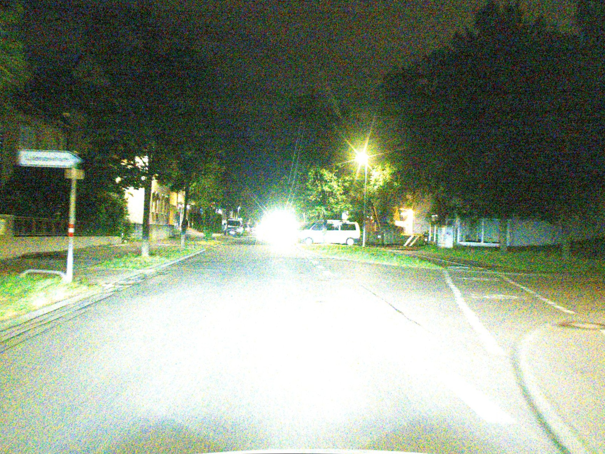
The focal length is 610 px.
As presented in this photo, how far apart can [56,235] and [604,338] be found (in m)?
22.4

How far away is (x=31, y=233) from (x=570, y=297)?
19.4 meters

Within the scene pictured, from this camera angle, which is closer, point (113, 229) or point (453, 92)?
point (453, 92)

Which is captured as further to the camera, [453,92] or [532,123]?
[453,92]

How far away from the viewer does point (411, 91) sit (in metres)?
43.7

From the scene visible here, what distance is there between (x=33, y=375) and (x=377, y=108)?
39515 mm

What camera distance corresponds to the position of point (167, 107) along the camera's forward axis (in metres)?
20.3

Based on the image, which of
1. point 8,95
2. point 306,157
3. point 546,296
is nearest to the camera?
point 8,95

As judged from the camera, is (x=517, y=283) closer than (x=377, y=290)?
No

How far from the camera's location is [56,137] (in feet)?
116

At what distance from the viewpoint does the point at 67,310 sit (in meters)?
10.6

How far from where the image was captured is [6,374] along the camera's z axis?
6.10 m

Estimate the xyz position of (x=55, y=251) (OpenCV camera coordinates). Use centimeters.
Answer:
(-999, 93, 2444)

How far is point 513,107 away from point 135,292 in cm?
1865

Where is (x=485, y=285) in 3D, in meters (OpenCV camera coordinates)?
(4.95, 1.50, 16.61)

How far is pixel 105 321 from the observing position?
936cm

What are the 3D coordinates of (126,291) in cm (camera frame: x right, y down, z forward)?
(-400, 139, 1379)

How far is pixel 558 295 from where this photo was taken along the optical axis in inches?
564

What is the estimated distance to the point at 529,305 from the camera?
12360 millimetres

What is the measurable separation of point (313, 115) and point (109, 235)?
17.9 meters

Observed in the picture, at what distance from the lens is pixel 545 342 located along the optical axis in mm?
8045

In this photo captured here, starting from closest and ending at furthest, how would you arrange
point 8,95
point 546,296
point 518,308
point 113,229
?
point 8,95, point 518,308, point 546,296, point 113,229

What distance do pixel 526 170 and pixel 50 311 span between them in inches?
821
